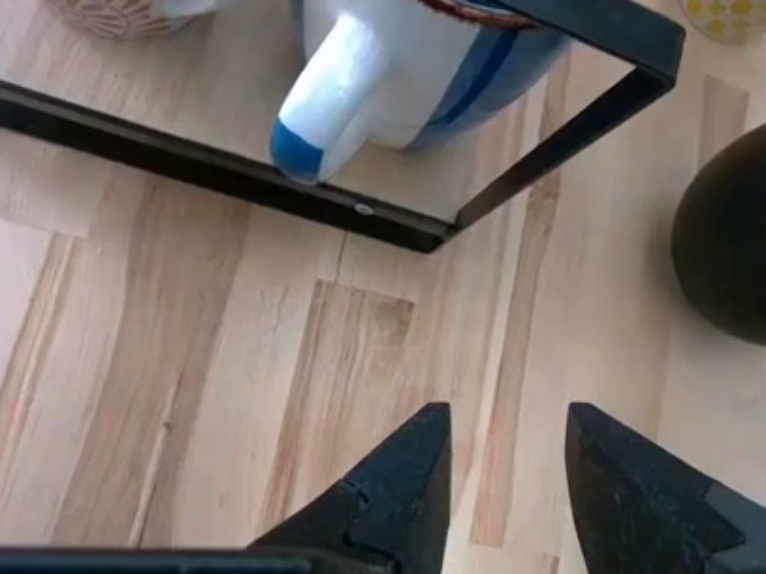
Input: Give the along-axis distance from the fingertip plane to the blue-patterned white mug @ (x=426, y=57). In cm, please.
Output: 5.9 centimeters.
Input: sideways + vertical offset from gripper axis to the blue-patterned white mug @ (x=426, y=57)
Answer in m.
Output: Left: 0.019 meters, up: 0.066 meters.
